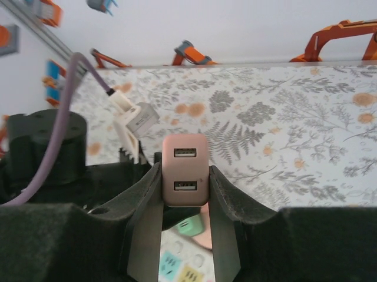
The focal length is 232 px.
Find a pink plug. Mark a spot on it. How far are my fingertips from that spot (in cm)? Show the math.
Where the fingertips would meet: at (186, 169), depth ≈ 14.9 cm
Pink plug: at (185, 154), depth ≈ 12.5 cm
Forward = object depth − fingertip depth = 12.5 − 14.9 = -2.4 cm
Right of the fingertips ≈ 0.0 cm
Down from the fingertips ≈ -1.1 cm
Straight-line distance = √(forward² + right² + down²) = √((-2.4)² + 0.0² + (-1.1)²) = 2.6 cm
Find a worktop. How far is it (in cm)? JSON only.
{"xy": [283, 135], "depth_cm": 42.9}
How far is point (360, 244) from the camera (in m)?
0.03
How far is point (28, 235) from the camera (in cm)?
3.2
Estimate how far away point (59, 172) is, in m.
0.23
